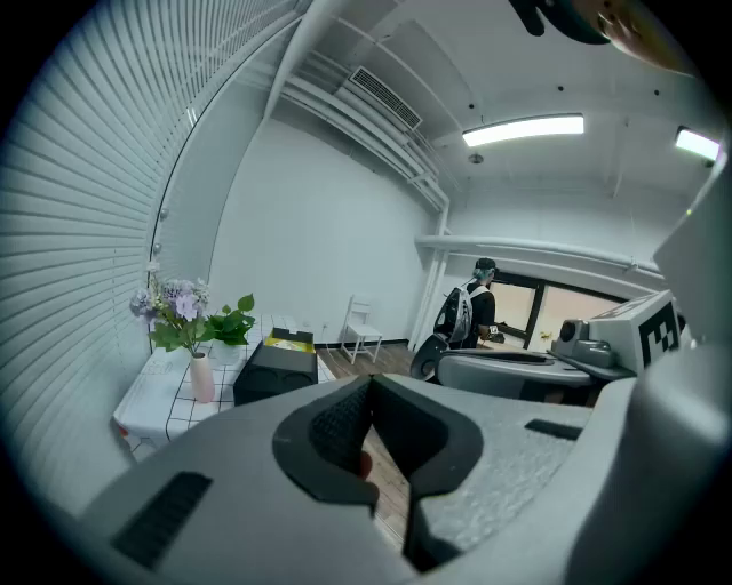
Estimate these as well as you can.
Operator: What is the true 3D distance from pixel (x=288, y=224) to pixel (x=398, y=159)?
Robot: Close to 1.69 m.
Operator: What is the true 3D distance from pixel (x=398, y=178) to pixel (x=376, y=249)?
Robot: Close to 1.25 m.
Operator: What is the true 3D distance from pixel (x=319, y=178) to pixel (x=217, y=193)?
Robot: Close to 1.23 m.
Operator: What's the camera depth reading for pixel (x=288, y=224)?
Robot: I'd say 1.70 m.
